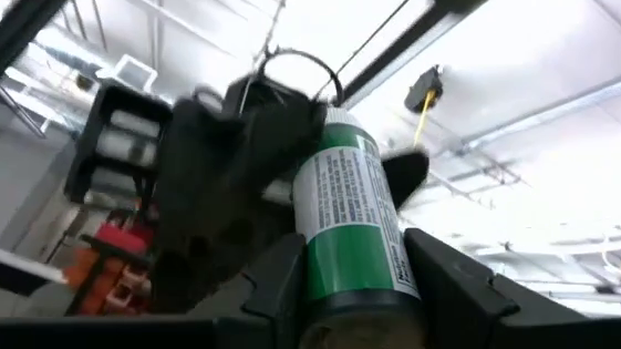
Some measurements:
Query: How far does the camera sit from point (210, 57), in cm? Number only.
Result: 320.5
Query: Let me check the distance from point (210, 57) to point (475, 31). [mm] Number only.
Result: 2160
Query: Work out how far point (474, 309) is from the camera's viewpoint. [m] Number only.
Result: 0.064
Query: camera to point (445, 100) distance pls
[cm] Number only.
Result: 295.9
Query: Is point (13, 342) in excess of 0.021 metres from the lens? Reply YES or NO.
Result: YES
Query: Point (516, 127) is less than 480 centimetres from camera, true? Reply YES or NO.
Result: YES
